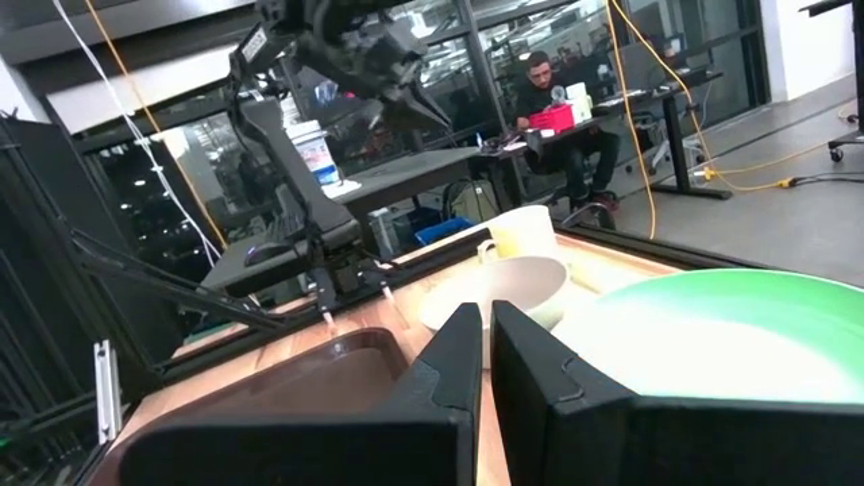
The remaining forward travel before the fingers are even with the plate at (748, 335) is 23.0 cm.
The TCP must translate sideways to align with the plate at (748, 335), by 25.6 cm to the right.
